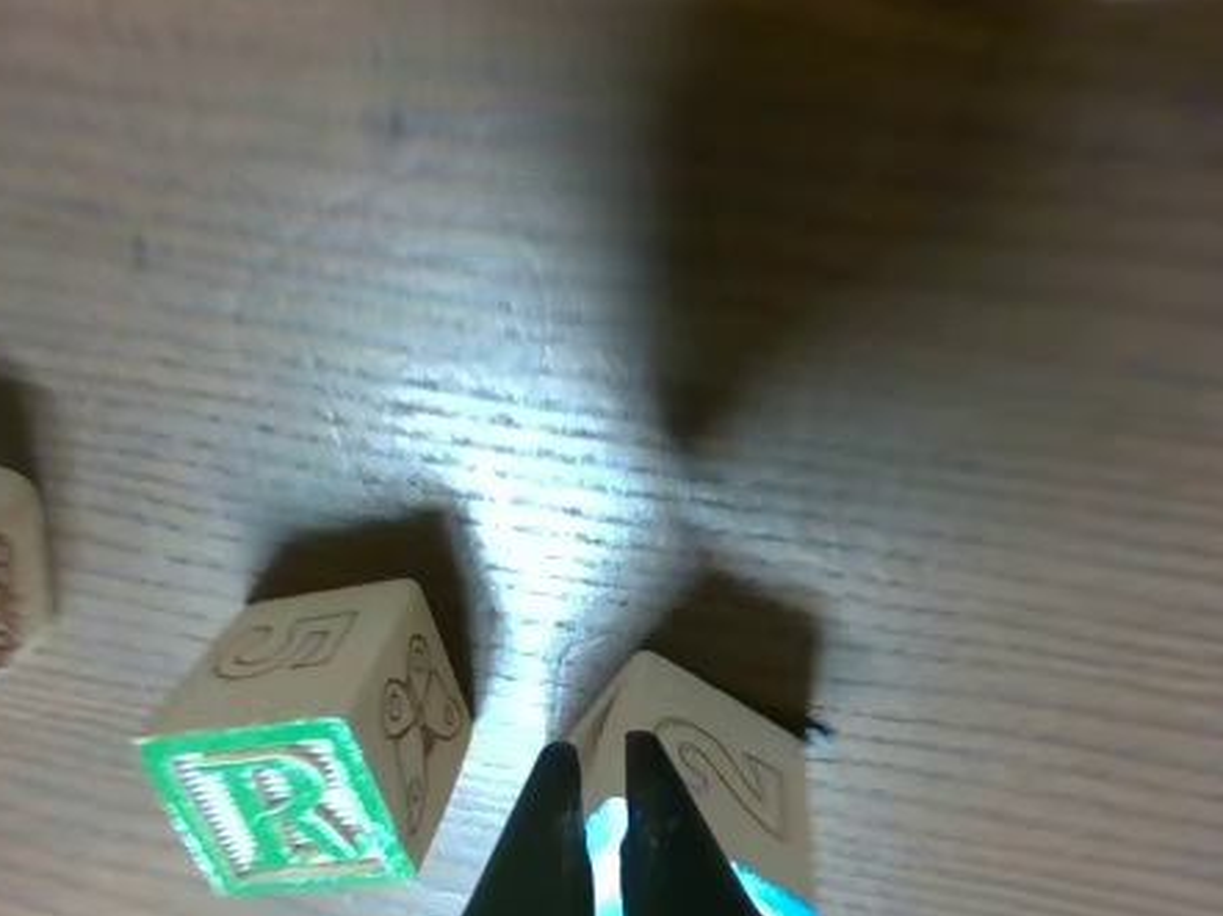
Input: Can I get the width of the cube at (302, 751)? Give it in m. Roughly is fine.
Output: About 0.04 m
Input: What's the depth to the cube at (302, 751)? Give it in m. Roughly is fine.
Output: About 0.11 m
